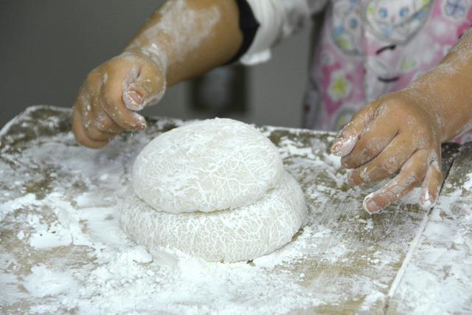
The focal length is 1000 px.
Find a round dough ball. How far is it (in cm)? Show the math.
Position in the image: (221, 226)
Opposite edges: (127, 233), (305, 218)
Apparent size = √((305 − 127)² + (233 − 218)²) = 179 px
Physical size ≈ 12.0 cm
Distance from the camera = focal length × physical size / apparent size = 1000 × 12.0 / 179 = 67.0 cm
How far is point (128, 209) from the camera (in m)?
0.703
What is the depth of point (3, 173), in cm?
77.6
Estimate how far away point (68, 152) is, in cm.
81.7
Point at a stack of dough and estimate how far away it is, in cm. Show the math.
Position in the image: (212, 193)
Opposite edges: (131, 187), (304, 199)
Apparent size = √((304 − 131)² + (199 − 187)²) = 173 px
Physical size ≈ 11.7 cm
Distance from the camera = focal length × physical size / apparent size = 1000 × 11.7 / 173 = 67.6 cm
